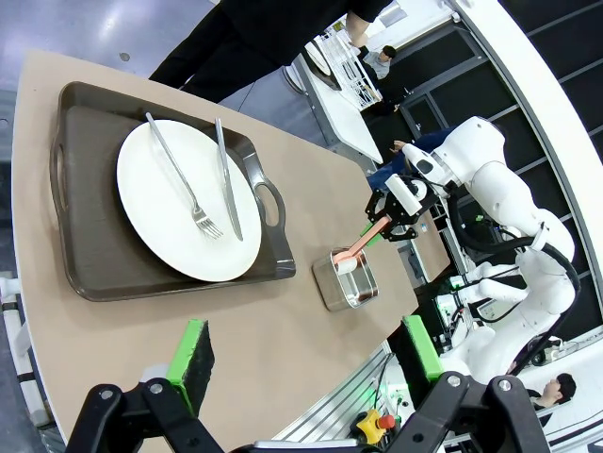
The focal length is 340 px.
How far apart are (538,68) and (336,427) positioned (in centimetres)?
456.4

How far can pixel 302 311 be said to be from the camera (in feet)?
1.969

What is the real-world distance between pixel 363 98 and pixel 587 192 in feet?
10.832

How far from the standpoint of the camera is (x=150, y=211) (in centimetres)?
39.5

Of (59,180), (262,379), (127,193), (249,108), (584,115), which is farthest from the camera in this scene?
(584,115)

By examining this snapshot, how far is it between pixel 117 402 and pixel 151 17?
2.624m

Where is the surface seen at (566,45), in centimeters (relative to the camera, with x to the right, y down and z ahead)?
(337.4, -235.9, 289.1)

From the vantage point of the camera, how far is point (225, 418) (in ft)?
1.216

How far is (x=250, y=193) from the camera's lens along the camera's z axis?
1.880 ft

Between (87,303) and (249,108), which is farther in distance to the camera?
(249,108)

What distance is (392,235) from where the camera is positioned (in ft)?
2.236

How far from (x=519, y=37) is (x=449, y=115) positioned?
152.5 centimetres

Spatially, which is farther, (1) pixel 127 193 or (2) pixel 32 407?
(2) pixel 32 407

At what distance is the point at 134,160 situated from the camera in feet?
1.302

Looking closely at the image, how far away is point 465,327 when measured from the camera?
2335mm

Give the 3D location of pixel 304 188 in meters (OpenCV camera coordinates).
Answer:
(0.010, -0.105, 0.814)

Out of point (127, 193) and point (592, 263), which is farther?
point (592, 263)

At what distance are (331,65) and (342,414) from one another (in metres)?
1.599

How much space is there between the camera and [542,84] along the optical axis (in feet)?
10.551

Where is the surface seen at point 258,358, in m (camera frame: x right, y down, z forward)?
(-0.060, 0.180, 0.464)

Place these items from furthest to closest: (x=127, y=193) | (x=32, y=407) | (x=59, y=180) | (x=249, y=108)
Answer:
(x=249, y=108), (x=32, y=407), (x=127, y=193), (x=59, y=180)

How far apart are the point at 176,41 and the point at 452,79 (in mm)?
3570

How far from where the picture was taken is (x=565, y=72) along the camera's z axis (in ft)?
9.821
